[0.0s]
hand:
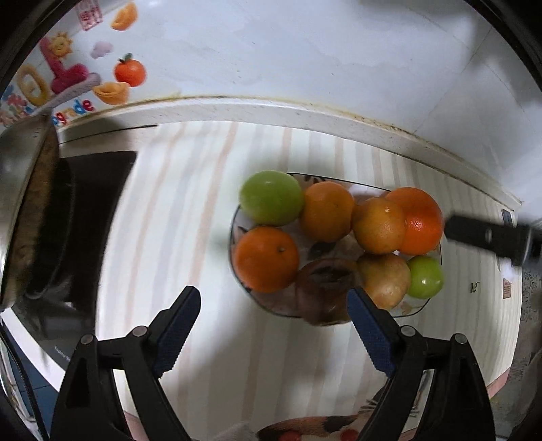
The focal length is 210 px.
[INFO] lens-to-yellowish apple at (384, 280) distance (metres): 0.166
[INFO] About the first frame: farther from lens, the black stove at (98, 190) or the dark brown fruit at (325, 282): black stove
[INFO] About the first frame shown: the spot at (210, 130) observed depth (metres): 0.277
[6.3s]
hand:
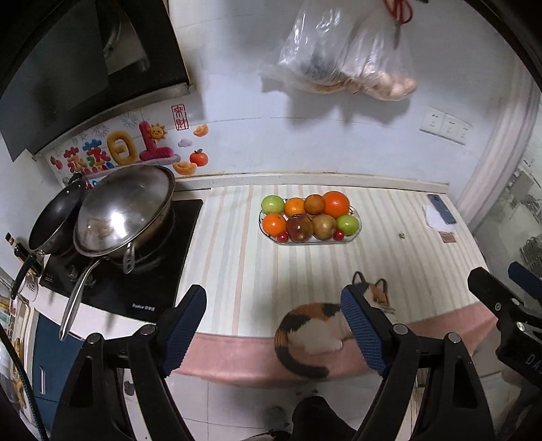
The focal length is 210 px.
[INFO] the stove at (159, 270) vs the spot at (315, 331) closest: spot at (315, 331)
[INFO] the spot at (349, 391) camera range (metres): 0.819
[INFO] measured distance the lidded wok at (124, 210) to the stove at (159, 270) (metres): 0.179
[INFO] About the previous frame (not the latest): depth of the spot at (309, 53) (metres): 0.169
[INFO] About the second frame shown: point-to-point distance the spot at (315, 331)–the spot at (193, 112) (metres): 0.615
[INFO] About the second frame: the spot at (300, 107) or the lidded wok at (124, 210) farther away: spot at (300, 107)
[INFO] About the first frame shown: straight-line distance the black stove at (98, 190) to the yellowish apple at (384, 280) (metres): 0.399
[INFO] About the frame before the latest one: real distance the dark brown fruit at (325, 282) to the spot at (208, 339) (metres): 0.147
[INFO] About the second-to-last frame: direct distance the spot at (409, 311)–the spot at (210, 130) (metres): 0.366
